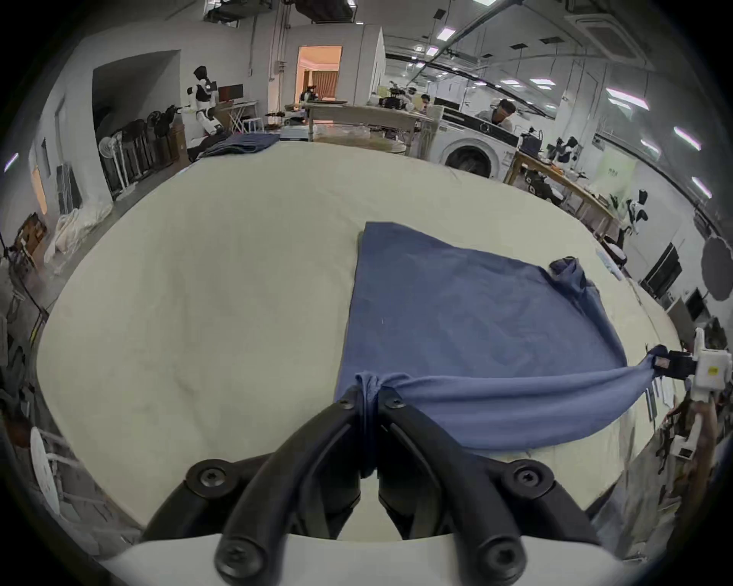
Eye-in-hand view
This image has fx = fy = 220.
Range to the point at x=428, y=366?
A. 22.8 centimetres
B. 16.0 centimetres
A
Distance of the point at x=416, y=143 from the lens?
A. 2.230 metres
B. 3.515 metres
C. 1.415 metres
C
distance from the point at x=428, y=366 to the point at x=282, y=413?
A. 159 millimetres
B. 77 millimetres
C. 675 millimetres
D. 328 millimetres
A
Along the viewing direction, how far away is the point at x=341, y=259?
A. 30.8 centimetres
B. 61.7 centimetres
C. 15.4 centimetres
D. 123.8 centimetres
A
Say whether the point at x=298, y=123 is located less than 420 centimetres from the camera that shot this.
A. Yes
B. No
A
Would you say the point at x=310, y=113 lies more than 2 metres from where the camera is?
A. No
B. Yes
A
